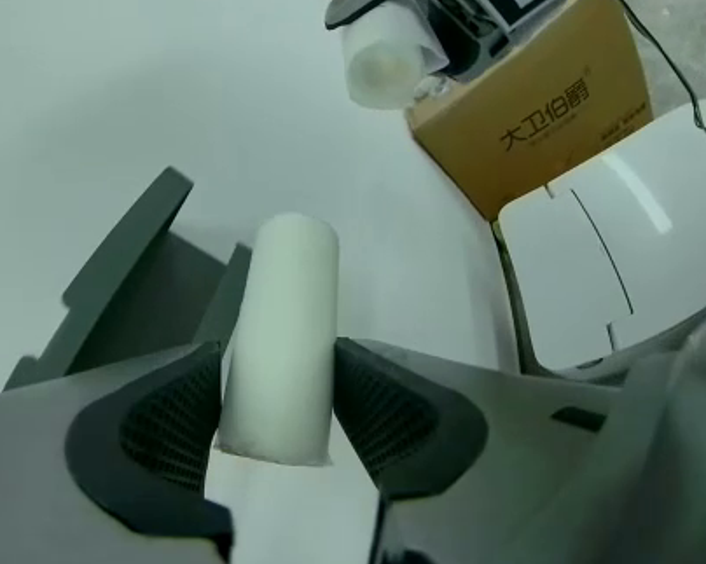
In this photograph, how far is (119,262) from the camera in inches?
3.71

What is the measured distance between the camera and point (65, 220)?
0.419ft

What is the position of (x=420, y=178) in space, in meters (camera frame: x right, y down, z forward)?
(0.198, -0.278, 0.714)

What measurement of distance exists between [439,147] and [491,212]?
0.36 meters

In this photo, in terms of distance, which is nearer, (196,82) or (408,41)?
(408,41)

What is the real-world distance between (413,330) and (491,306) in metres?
0.46

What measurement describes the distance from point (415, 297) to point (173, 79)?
0.52m

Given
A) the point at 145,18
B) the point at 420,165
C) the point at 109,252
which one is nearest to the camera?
the point at 109,252

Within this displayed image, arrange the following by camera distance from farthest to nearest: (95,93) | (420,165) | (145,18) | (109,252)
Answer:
(420,165) → (145,18) → (95,93) → (109,252)

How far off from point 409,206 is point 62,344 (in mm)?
618

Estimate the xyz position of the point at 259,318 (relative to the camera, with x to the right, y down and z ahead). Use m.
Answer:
(-0.034, 0.015, 0.097)

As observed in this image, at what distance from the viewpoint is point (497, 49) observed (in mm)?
153

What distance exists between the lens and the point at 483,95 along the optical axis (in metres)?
0.66

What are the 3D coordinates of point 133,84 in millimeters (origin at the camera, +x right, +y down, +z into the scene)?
(-255, -231, 182)

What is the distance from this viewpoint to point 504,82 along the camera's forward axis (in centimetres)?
61.2

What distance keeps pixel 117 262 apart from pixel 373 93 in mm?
229

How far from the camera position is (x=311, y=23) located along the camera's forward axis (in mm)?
664

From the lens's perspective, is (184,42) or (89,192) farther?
(184,42)

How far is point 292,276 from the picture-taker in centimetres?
10.3

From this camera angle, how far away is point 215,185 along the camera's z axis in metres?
0.25

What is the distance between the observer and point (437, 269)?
1.941ft

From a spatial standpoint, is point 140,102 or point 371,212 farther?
point 371,212

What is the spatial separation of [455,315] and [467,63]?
498mm
